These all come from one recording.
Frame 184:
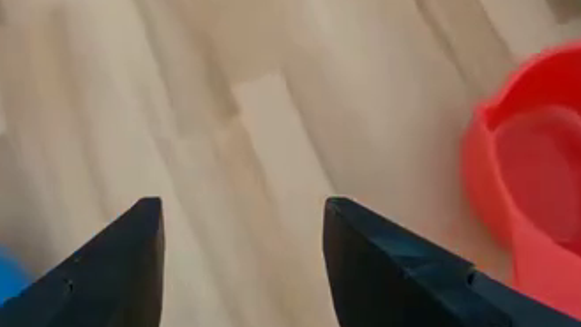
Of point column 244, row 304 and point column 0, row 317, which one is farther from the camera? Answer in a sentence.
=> In terms of distance to the camera, between point column 0, row 317 and point column 244, row 304 the larger belongs to point column 244, row 304.
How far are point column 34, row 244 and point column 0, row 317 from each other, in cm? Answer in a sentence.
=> The real-world distance between point column 34, row 244 and point column 0, row 317 is approximately 19 cm.
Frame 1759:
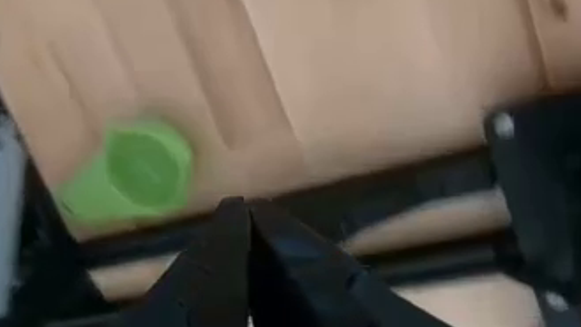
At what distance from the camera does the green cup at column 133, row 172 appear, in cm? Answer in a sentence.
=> The distance from the camera to the green cup at column 133, row 172 is 36 cm.
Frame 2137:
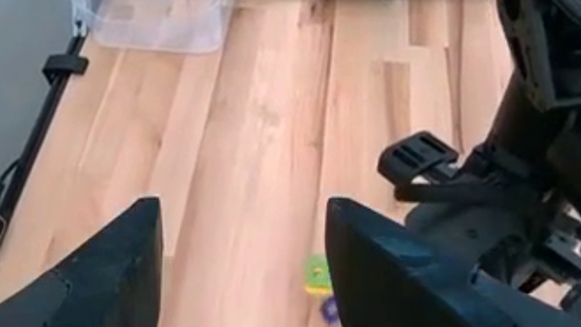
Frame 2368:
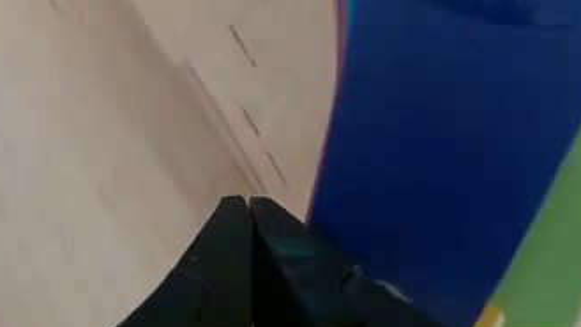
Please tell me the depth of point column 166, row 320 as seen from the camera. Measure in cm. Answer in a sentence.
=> The range from the camera to point column 166, row 320 is 6 cm.
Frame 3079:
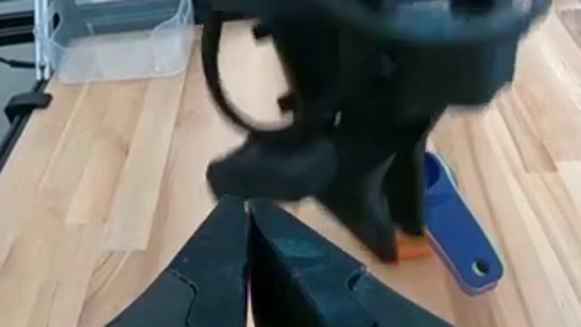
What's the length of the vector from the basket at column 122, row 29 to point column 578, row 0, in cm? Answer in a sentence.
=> Between the basket at column 122, row 29 and point column 578, row 0, the distance is 61 cm.
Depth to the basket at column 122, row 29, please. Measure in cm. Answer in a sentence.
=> In camera coordinates, the basket at column 122, row 29 has a depth of 82 cm.
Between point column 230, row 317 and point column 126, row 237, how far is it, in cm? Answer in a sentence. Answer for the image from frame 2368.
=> The segment joining point column 126, row 237 and point column 230, row 317 has a length of 12 cm.
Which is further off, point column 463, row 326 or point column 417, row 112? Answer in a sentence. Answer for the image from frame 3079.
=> Looking at point column 463, row 326 and point column 417, row 112, the one further back is point column 463, row 326.
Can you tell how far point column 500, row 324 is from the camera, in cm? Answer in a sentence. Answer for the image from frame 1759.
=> Measured from the camera, point column 500, row 324 is 37 cm away.
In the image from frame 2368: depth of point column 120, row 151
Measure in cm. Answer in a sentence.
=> The camera is separated from point column 120, row 151 by 18 cm.
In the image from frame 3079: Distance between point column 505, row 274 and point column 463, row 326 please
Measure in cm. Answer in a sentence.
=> A string stretched from point column 505, row 274 to point column 463, row 326 would measure 6 cm.
